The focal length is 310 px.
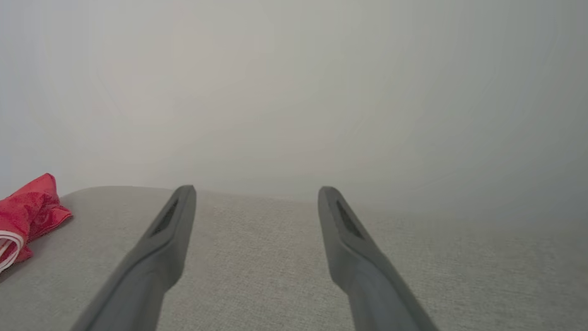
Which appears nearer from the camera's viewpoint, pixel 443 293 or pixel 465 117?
pixel 443 293

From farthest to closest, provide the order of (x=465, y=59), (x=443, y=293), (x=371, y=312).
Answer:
(x=465, y=59) > (x=443, y=293) > (x=371, y=312)

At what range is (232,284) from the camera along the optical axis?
0.27 metres

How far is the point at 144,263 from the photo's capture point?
0.07 metres

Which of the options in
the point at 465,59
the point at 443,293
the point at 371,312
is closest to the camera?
the point at 371,312

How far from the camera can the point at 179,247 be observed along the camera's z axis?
83 millimetres

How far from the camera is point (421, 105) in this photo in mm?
430

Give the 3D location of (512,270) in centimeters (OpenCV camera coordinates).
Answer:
(16.0, 7.6, 25.2)

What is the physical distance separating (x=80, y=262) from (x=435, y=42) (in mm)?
483

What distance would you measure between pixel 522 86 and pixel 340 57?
8.37 inches

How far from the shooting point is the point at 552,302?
8.88 inches

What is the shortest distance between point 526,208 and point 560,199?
0.04 meters

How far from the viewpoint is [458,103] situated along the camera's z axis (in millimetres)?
415

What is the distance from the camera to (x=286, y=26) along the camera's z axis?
41.8 cm

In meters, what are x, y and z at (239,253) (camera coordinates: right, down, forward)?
(-0.053, 0.084, 0.300)

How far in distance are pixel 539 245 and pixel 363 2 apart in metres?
0.31

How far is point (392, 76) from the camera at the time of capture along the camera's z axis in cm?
42.0

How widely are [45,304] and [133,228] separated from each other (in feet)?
0.37

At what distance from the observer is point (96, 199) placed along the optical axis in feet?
1.52

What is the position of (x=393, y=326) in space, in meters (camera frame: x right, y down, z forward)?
(0.020, 0.033, 0.069)

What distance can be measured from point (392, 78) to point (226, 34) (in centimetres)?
24.3

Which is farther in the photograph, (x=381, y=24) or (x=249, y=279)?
(x=381, y=24)

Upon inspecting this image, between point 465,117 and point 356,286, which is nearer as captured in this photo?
point 356,286
